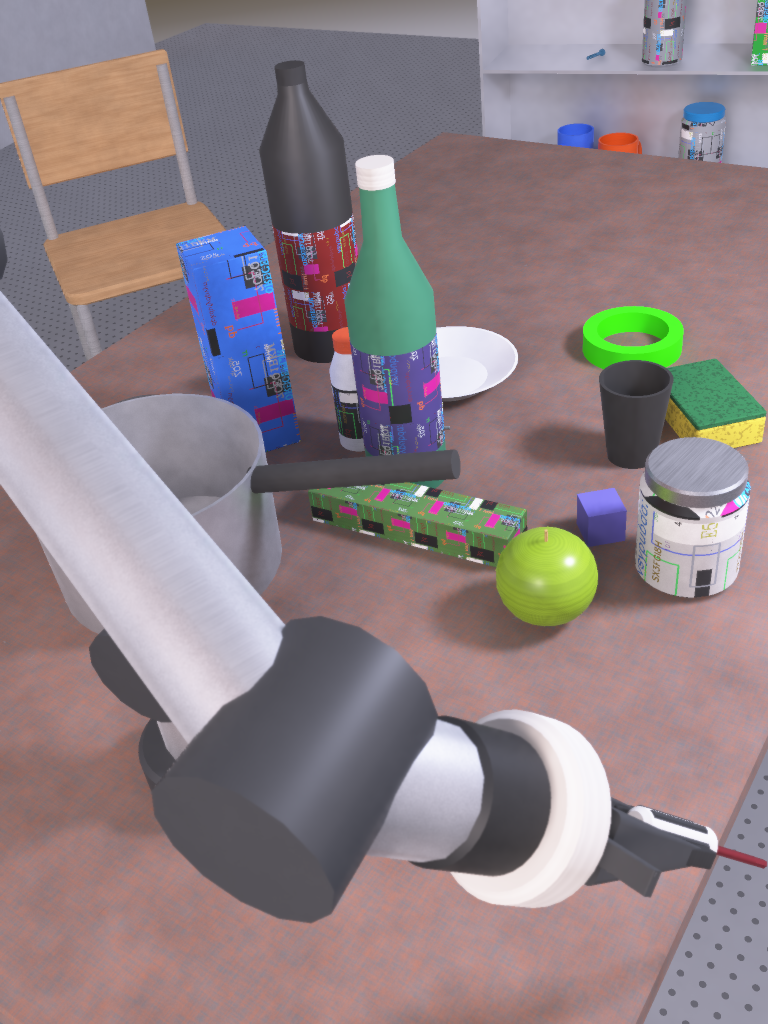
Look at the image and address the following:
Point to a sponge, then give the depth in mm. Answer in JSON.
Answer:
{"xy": [713, 405], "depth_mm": 965}

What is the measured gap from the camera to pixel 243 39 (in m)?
6.093

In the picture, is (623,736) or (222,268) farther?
(222,268)

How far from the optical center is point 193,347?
123.6 centimetres

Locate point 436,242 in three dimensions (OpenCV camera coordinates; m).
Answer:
(0.071, -0.366, 1.402)

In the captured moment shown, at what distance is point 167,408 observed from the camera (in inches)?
36.69

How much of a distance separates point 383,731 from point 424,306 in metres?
0.559

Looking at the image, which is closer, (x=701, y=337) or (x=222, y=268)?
(x=222, y=268)

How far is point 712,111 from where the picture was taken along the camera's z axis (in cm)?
179.8

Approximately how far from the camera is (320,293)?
1.120 metres

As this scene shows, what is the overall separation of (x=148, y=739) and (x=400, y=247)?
1.411 ft

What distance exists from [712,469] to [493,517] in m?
0.184

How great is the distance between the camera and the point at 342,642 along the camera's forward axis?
369 mm

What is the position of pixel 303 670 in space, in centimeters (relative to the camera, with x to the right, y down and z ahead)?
(-2.8, 5.5, 36.0)

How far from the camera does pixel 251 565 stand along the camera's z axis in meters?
0.850

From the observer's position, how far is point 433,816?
0.382 meters

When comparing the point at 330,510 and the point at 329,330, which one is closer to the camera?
the point at 330,510

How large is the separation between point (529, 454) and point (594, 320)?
0.231 meters
